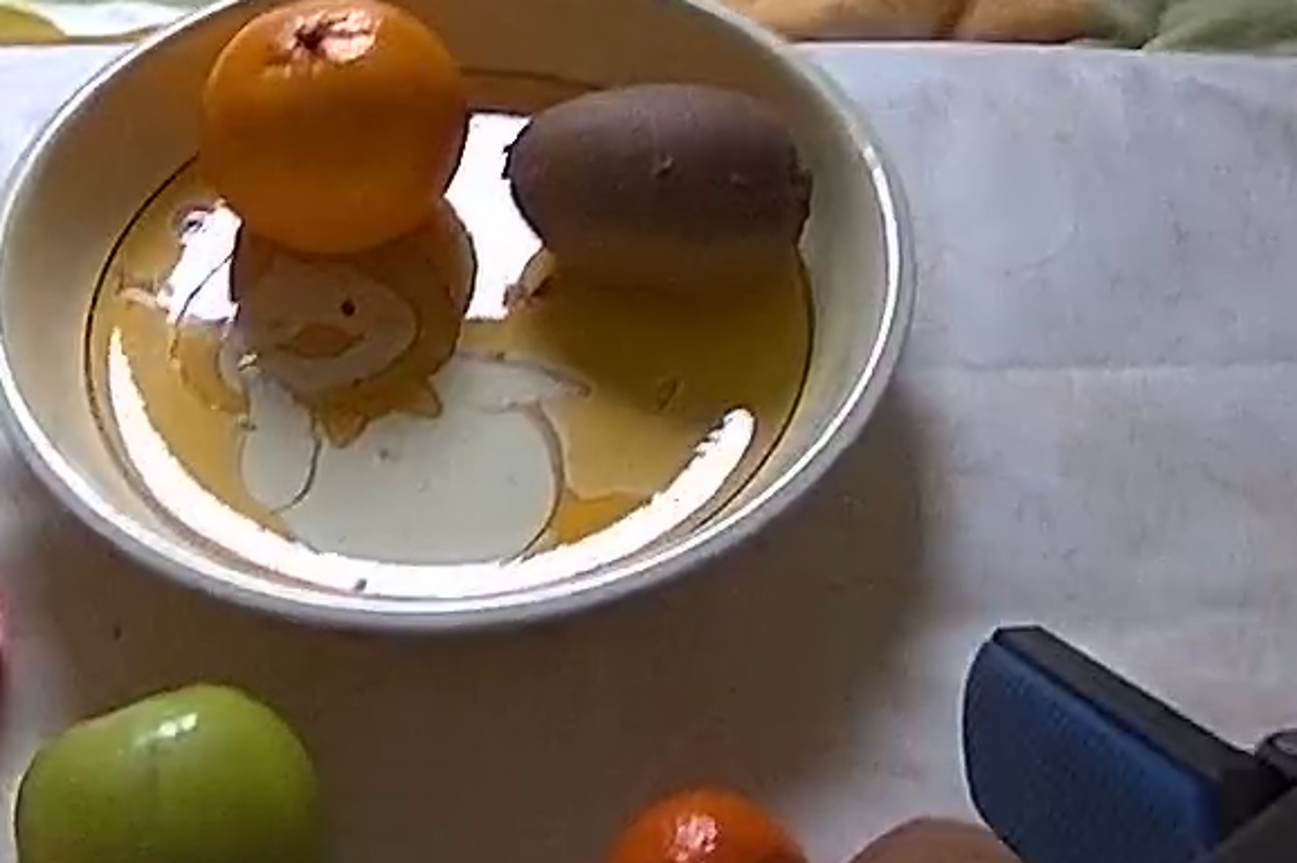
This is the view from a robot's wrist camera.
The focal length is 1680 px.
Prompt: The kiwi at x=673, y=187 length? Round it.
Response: roughly 6 centimetres

